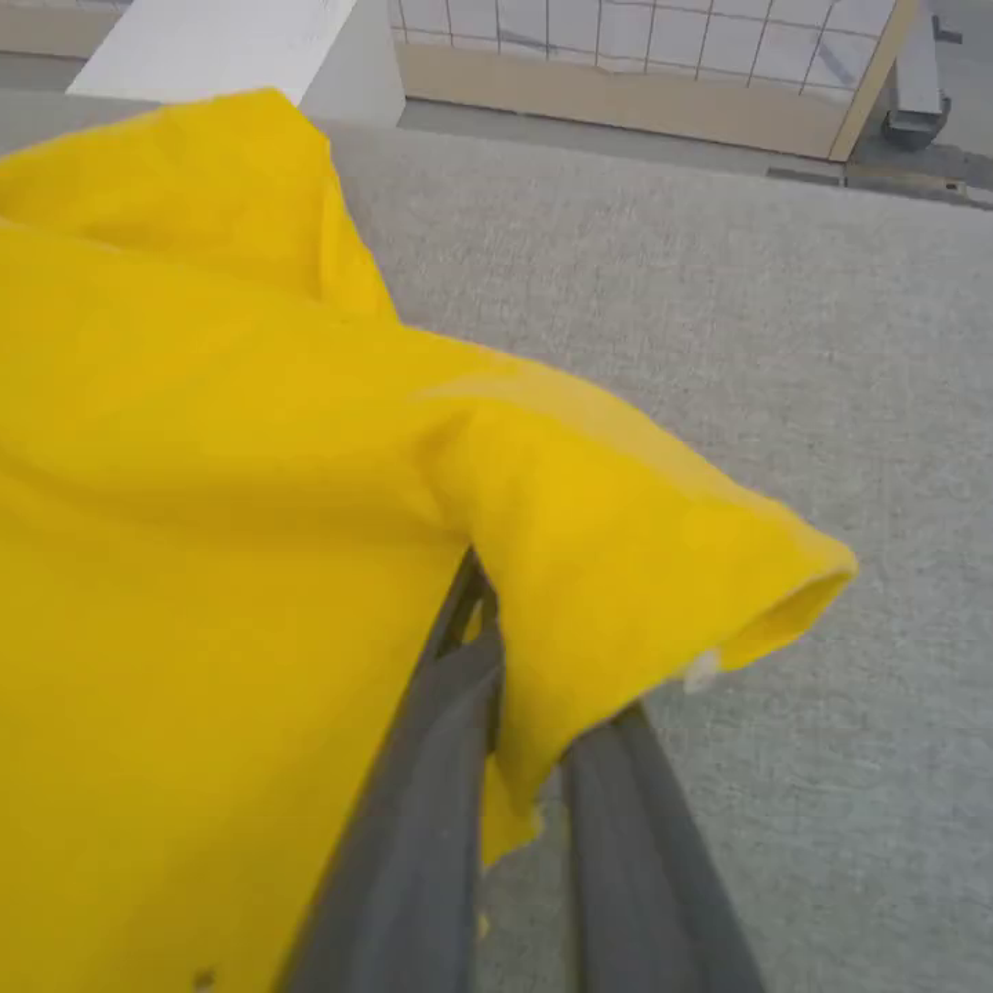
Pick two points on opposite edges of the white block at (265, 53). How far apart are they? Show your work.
True span ≈ 26.9 cm
Endpoints: (103, 41), (398, 64)
Span in the image = √((398 - 103)² + (64 - 41)²) = 296 px
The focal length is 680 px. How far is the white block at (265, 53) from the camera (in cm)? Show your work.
Distance from the camera = focal length · true span / span in the image = 680 · 26.9 / 296 = 61.8 cm
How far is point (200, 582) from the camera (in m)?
0.158
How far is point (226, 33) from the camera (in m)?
0.600
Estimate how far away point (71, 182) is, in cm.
20.2
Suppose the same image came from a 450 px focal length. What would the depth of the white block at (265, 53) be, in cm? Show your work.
Distance from the camera = focal length · true span / span in the image = 450 · 26.9 / 296 = 40.9 cm
